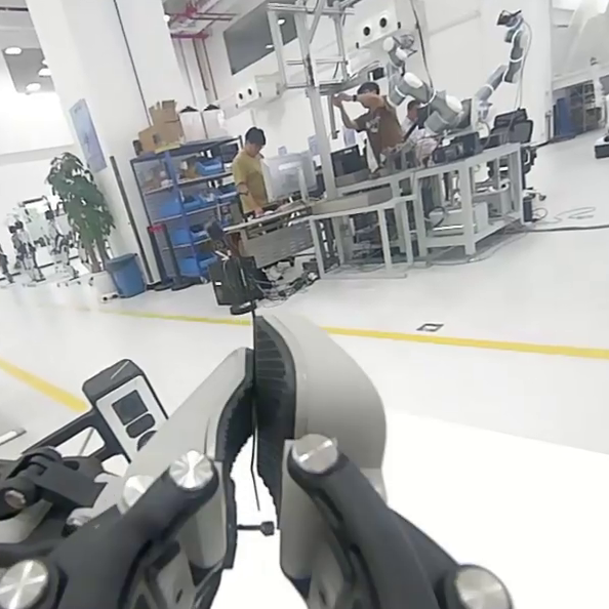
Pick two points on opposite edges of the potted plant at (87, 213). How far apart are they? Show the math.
True span ≈ 131.9 cm
Edges: (60, 157), (109, 258)
Apparent span = √((109 − 60)² + (258 − 157)²) = 112 px
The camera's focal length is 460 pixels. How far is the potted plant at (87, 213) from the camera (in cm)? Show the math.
Depth = focal length × true span / apparent span = 460 × 131.9 / 112 = 541.7 cm
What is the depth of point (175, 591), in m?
0.082
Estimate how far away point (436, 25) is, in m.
5.757
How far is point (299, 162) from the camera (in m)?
4.445
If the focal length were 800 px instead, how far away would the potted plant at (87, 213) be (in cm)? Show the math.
Depth = focal length × true span / apparent span = 800 × 131.9 / 112 = 942.1 cm
